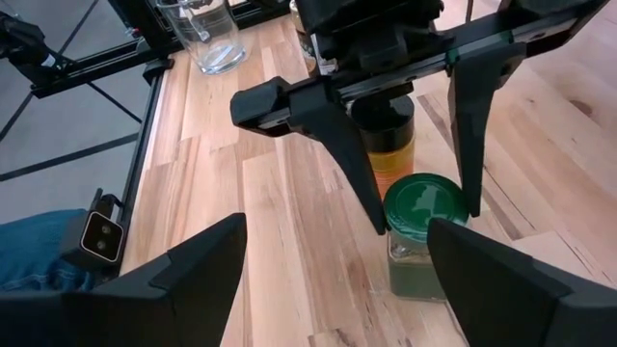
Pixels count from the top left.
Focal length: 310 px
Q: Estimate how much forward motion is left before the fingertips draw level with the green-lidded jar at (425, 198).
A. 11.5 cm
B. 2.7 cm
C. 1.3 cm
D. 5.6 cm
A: D. 5.6 cm
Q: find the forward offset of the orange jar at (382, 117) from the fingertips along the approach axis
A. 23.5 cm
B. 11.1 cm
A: B. 11.1 cm
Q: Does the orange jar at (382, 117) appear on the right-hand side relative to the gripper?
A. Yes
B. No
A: A. Yes
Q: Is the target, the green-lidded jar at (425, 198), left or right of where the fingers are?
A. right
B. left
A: A. right
